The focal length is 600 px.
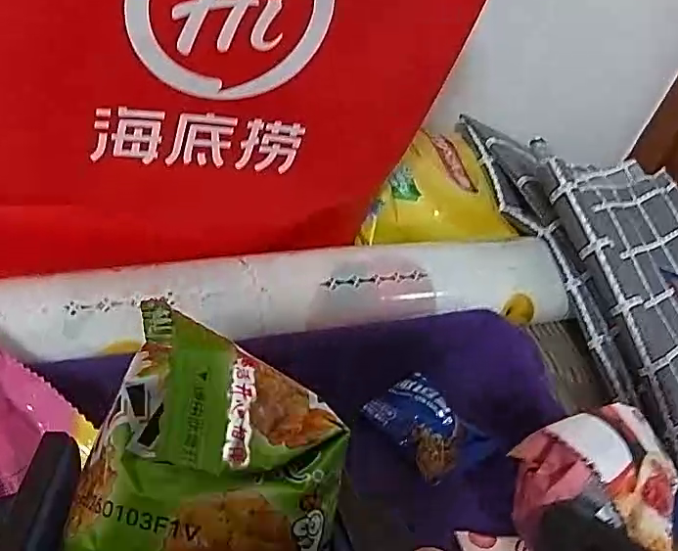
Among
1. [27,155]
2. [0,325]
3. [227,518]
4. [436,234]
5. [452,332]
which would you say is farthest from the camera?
[436,234]

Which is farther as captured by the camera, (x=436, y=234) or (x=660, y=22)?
(x=660, y=22)

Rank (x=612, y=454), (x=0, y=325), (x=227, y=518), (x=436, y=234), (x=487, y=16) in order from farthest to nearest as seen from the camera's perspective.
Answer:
(x=487, y=16) → (x=436, y=234) → (x=0, y=325) → (x=612, y=454) → (x=227, y=518)

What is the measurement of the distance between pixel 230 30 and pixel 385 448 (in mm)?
197

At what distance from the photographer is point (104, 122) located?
0.227 meters

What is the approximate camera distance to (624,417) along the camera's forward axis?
0.168 m

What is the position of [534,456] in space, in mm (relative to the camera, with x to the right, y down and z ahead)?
(62, 53, 172)

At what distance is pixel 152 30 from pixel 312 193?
12.1cm

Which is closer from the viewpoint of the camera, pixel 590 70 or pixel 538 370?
pixel 538 370

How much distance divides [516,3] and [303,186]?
257mm

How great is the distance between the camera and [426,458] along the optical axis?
0.274 meters

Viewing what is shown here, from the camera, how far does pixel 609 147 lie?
62.0cm

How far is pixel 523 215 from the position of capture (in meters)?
0.435

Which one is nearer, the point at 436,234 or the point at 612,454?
the point at 612,454

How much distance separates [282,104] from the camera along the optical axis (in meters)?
0.254

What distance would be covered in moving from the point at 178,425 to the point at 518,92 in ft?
1.577

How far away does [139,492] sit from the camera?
0.256 feet

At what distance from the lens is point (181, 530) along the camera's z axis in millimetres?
79

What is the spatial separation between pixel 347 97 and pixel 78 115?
0.390 feet

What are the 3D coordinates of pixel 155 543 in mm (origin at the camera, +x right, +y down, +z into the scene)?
(-25, 39, 78)

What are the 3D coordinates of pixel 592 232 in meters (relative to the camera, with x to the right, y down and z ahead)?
(0.169, -0.028, 0.372)

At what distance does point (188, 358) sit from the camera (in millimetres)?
89

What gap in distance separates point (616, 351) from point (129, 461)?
0.370m
